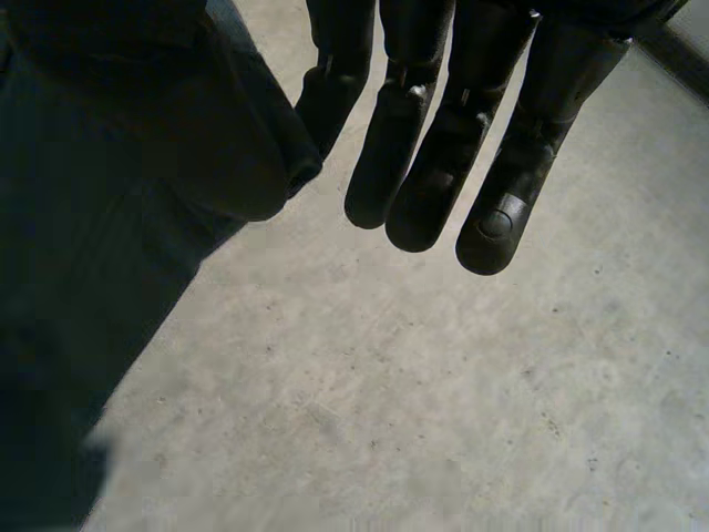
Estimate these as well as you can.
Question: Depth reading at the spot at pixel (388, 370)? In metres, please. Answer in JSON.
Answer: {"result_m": 0.593}

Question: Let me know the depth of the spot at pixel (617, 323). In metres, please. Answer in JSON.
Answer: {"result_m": 0.716}

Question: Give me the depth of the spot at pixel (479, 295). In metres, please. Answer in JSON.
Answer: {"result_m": 0.676}

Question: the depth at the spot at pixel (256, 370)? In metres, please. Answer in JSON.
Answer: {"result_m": 0.555}

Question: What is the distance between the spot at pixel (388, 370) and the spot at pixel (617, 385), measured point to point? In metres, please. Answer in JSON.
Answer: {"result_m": 0.368}

